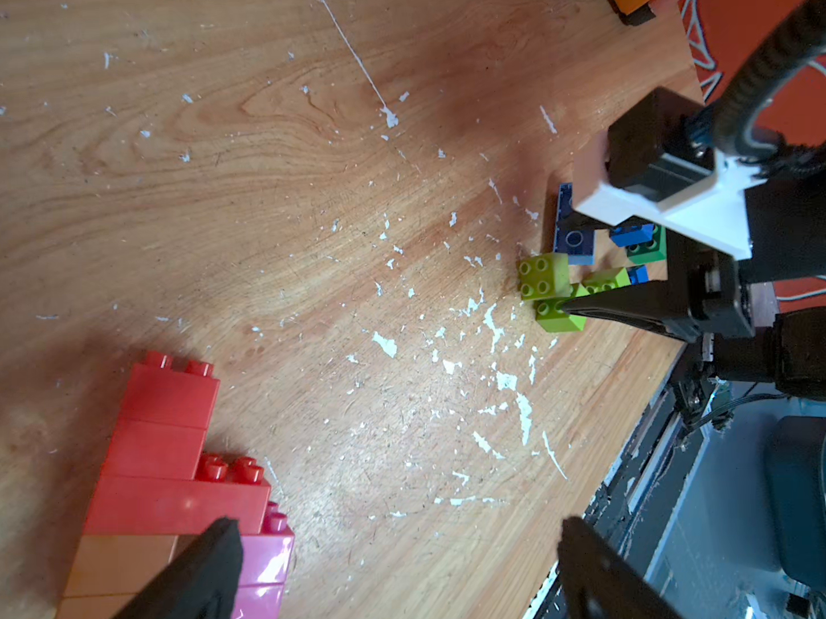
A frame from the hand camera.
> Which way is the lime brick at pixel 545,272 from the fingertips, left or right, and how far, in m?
Looks like 0.113 m right.
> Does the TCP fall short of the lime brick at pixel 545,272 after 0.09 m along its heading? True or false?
true
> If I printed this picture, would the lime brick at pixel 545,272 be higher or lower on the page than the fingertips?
In the picture, the lime brick at pixel 545,272 appears higher than the fingertips.
